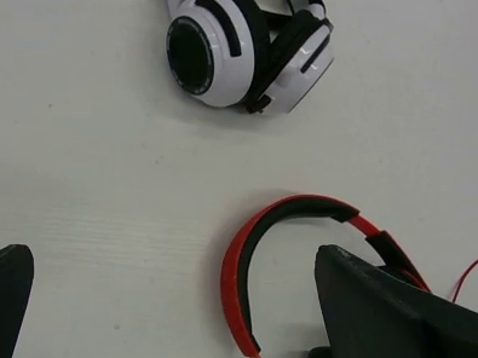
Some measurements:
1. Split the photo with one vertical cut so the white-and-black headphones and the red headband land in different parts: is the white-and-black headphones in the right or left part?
left
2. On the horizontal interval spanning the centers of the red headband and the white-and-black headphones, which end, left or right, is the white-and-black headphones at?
left
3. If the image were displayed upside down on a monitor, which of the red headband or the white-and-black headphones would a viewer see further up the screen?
the red headband
